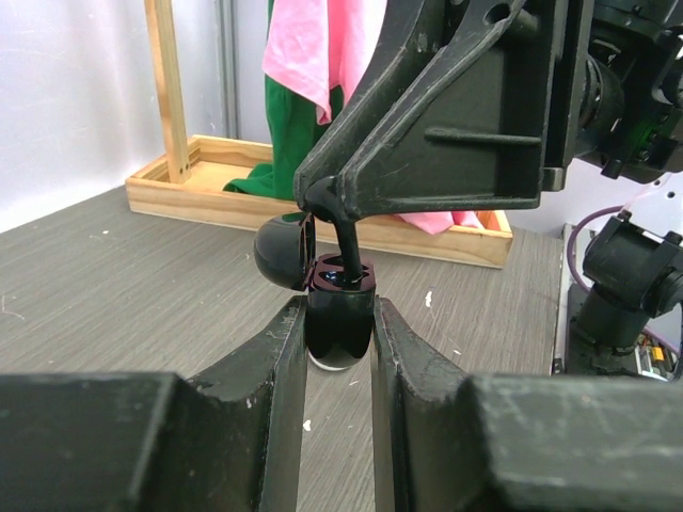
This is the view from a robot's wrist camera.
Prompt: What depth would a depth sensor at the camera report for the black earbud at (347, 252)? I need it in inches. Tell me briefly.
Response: I'd say 5 inches.

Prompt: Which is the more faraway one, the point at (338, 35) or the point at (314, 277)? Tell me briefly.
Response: The point at (338, 35) is more distant.

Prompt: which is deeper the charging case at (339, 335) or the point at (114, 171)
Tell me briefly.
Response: It would be the point at (114, 171).

